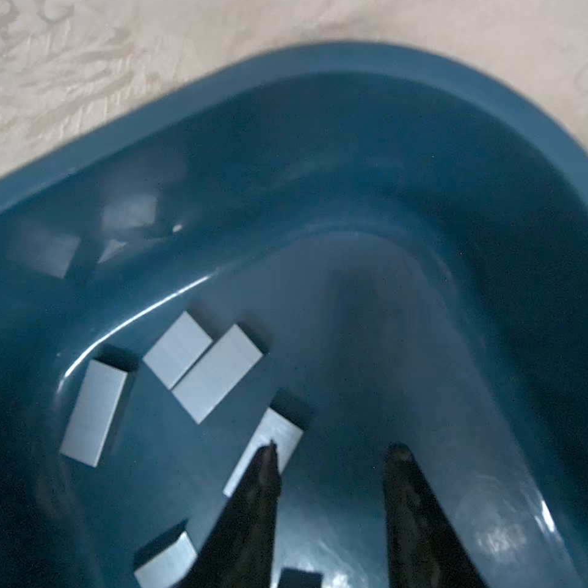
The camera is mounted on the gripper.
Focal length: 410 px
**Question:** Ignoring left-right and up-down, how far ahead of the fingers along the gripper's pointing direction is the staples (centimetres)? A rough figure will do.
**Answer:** That'd be 3 centimeters.

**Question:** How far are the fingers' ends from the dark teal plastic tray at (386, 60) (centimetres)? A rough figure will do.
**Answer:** 8 centimeters.

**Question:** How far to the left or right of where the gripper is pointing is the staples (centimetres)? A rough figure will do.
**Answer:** Looks like 3 centimeters to the left.

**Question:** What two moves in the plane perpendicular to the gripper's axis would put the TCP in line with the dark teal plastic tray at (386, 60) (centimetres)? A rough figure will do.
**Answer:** You'd move 1 centimeter to the right and 8 centimeters up.

